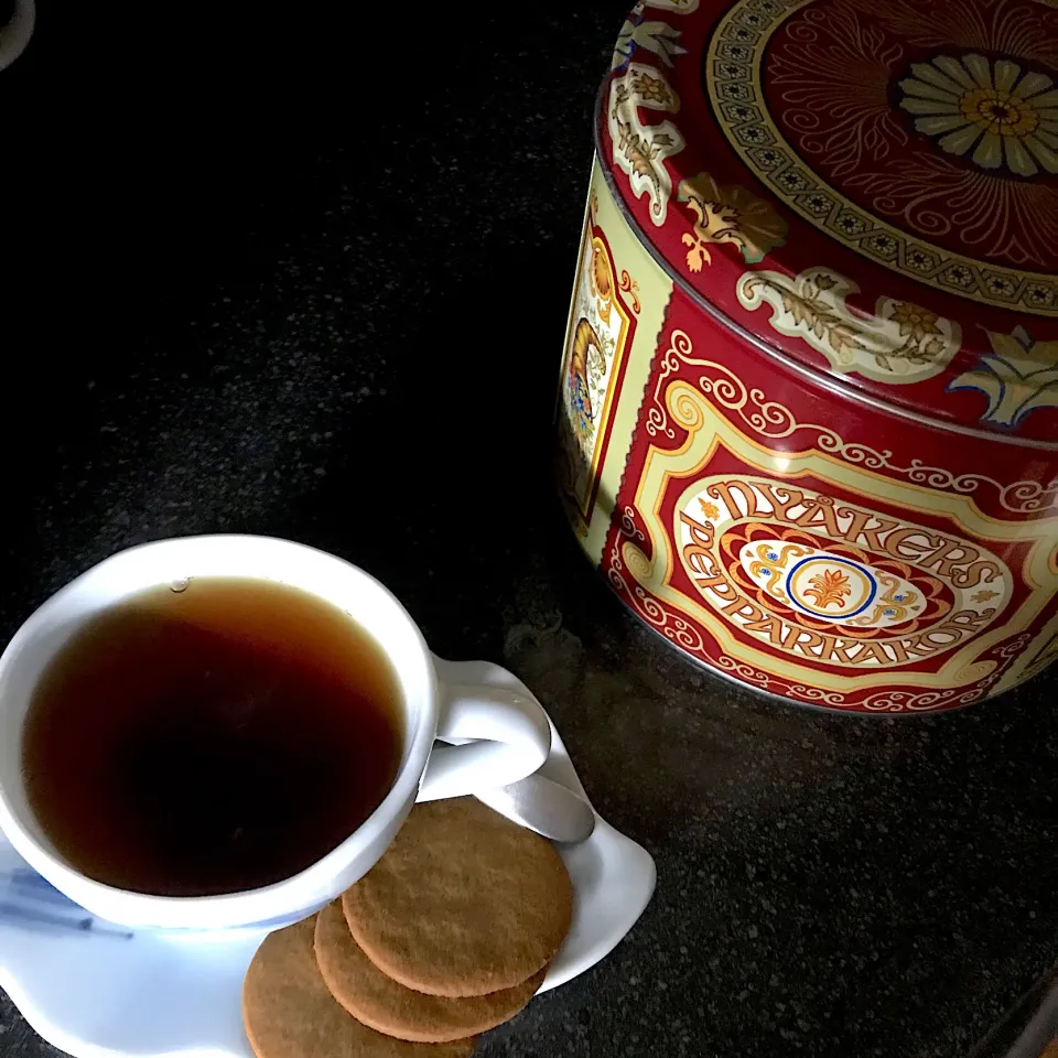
I'm about to grab the teacup handle. How wide is it? Tell me briefly.
The real width of the teacup handle is roughly 2.8 centimeters.
What depth would a depth sensor at the camera report for the dark tea? Tell me briefly.
The dark tea has a depth from the camera of 43.5 centimeters.
How wide does the dark tea measure? Tell me briefly.
From the image, the width of the dark tea is estimated at 7.6 centimeters.
What's the depth of the metal spoon in this frame? Tell me briefly.
The distance between the lens and the metal spoon is 45.9 centimeters.
